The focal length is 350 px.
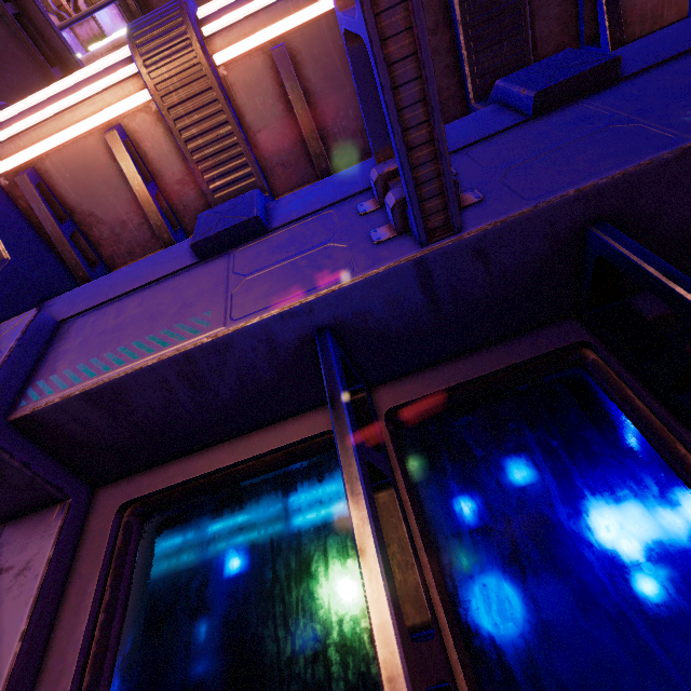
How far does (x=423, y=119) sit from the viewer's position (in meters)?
1.14

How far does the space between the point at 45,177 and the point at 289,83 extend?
1.75 m

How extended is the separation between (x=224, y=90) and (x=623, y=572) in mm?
3017

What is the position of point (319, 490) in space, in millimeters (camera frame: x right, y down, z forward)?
(-125, 686, 1632)

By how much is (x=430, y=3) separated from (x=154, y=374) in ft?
8.48

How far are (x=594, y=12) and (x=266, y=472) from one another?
3290 millimetres

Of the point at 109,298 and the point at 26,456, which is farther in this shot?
the point at 109,298

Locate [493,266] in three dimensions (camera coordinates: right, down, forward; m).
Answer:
(0.60, -0.32, 1.41)

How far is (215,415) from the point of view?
1.67 m

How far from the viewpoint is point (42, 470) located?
1.63 m

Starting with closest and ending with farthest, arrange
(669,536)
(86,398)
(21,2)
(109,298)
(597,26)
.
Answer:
(669,536) < (86,398) < (109,298) < (597,26) < (21,2)

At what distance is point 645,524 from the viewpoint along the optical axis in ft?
3.89

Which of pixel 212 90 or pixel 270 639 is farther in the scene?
pixel 212 90

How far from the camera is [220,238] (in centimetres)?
183

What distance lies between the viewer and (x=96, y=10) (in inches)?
284

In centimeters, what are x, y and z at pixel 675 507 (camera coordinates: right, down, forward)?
(113, 56, 119)

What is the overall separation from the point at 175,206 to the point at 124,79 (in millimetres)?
747

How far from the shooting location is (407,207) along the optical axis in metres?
1.37

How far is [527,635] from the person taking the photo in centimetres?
111

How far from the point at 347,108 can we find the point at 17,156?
2.15m

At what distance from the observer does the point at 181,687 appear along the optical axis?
1326 mm

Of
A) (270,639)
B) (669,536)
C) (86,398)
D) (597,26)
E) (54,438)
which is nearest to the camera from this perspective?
(669,536)

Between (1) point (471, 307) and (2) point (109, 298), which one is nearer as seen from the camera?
(1) point (471, 307)
